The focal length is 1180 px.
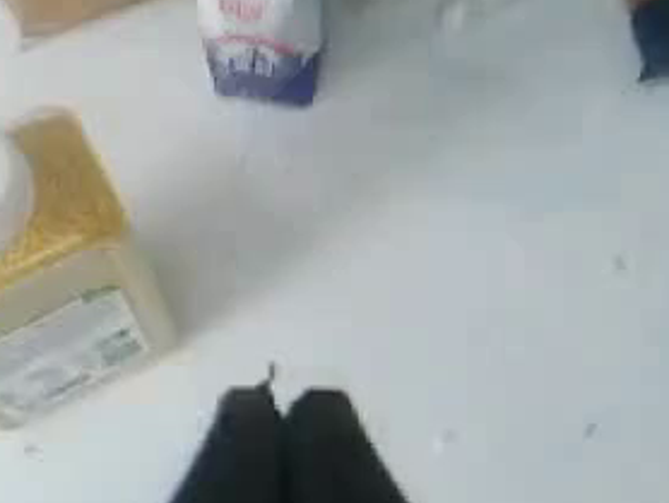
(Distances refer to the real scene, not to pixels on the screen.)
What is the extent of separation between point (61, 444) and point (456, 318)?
0.16 metres

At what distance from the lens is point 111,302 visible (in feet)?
1.26

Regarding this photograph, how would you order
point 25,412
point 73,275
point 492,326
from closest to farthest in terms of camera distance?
1. point 73,275
2. point 25,412
3. point 492,326

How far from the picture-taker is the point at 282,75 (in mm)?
485

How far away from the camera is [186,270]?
485 mm

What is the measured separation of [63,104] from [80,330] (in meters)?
0.16

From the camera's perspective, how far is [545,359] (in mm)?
468

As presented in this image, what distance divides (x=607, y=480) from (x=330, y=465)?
369 mm

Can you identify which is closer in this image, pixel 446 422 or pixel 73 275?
pixel 73 275

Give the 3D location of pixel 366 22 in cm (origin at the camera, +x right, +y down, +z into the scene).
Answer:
(1.5, -10.4, 53.4)

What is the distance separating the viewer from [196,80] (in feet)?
1.71

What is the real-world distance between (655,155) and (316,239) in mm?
147

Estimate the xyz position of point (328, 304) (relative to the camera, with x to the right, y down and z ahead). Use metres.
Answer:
(-0.003, 0.021, 0.478)

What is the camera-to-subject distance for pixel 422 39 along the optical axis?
530 mm

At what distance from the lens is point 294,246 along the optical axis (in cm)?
48.9

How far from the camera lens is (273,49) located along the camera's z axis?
46.6 cm

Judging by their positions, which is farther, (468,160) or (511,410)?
(468,160)

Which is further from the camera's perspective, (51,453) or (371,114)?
(371,114)

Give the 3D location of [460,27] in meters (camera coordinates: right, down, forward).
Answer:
(0.057, -0.101, 0.532)

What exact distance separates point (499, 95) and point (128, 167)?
16.4 cm

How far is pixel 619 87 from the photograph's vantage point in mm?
518

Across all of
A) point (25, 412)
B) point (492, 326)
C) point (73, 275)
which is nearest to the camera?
point (73, 275)

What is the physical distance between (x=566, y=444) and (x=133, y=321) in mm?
169
